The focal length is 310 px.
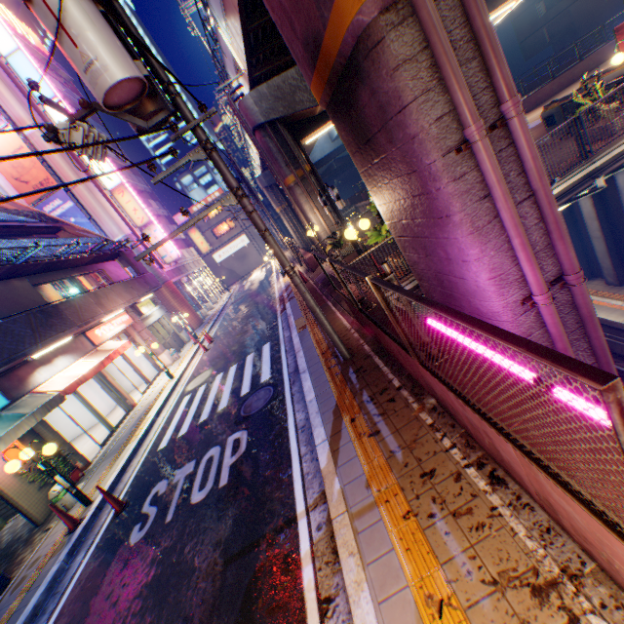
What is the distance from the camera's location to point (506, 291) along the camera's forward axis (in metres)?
4.84

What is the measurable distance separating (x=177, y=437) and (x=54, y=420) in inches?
462

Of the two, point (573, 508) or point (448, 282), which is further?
point (448, 282)

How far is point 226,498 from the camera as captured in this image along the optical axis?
5641 mm

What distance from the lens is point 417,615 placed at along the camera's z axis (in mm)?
2604

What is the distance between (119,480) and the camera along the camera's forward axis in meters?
8.97

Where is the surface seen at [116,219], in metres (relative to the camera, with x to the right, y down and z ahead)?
(-15.10, -7.12, 24.09)

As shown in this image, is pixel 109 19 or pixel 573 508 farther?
pixel 109 19

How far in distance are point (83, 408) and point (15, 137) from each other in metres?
19.1

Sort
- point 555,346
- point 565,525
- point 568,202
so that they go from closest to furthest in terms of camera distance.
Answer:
point 565,525 < point 555,346 < point 568,202

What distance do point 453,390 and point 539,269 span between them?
2791 mm

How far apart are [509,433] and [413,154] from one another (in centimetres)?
383

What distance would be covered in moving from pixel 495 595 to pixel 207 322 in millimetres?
26220

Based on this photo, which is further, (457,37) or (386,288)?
(457,37)

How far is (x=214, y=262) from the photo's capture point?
4978 centimetres

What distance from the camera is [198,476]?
683 centimetres

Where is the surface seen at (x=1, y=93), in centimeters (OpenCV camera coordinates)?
(-2093, -1475, 2103)

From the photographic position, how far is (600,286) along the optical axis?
1323 centimetres

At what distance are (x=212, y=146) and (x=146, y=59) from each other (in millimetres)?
1614

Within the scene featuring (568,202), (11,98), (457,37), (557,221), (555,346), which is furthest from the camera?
(11,98)

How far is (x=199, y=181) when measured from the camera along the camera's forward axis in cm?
7188

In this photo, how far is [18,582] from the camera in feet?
22.7

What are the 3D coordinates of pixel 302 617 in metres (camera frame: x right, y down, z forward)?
(-0.10, 3.22, 3.29)
